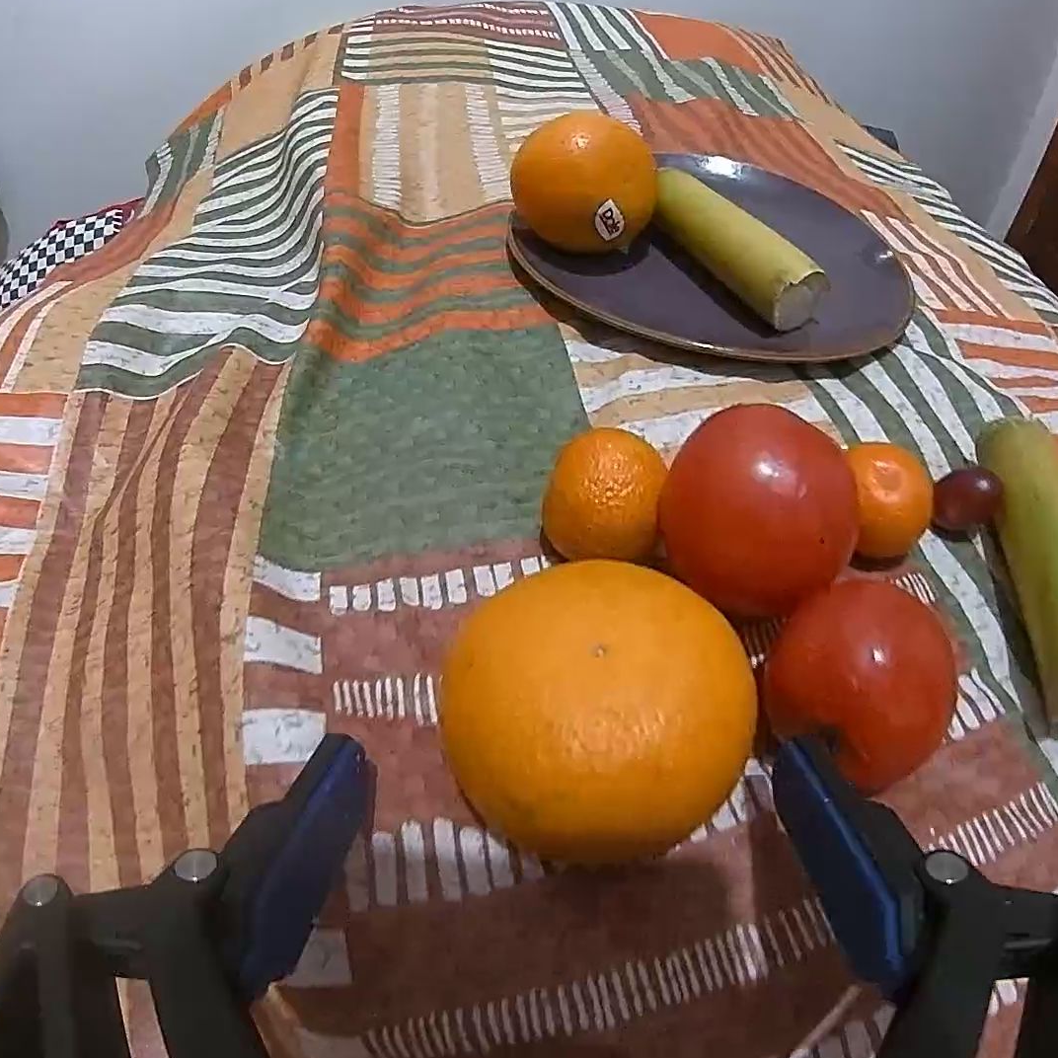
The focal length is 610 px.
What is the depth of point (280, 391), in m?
0.194
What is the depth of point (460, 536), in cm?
16.9
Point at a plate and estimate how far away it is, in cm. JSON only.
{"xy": [656, 293], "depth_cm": 23.7}
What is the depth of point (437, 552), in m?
0.166
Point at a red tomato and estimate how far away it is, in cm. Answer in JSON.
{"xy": [760, 493], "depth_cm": 12.4}
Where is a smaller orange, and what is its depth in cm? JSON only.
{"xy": [892, 480], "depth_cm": 15.3}
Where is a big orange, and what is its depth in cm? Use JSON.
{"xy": [596, 694], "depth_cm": 10.2}
